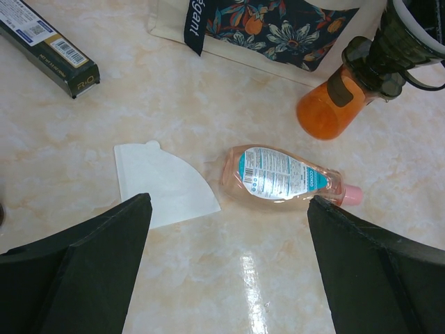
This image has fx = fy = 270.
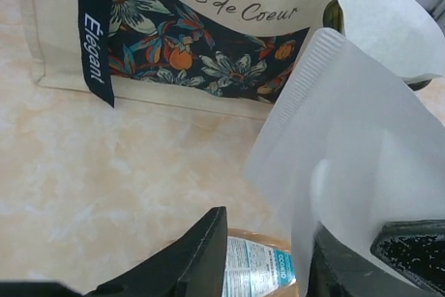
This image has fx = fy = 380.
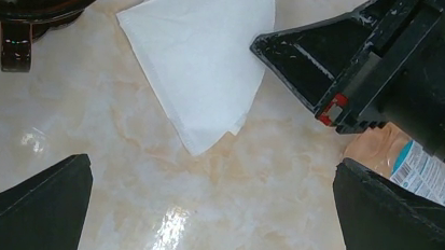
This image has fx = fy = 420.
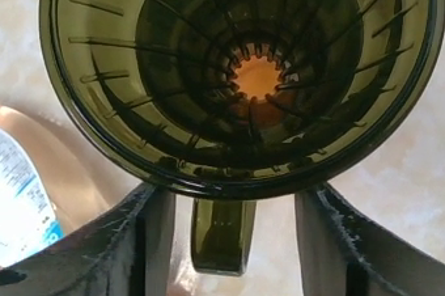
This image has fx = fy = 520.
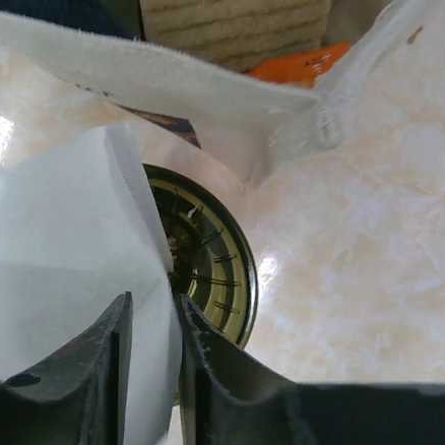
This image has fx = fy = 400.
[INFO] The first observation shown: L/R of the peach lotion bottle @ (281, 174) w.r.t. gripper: Right
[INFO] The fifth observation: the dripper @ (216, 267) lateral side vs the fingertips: Right
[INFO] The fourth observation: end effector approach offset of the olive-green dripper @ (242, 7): 6.7 cm
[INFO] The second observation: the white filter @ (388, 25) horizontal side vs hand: Right
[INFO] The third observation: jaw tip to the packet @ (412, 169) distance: 25.2 cm
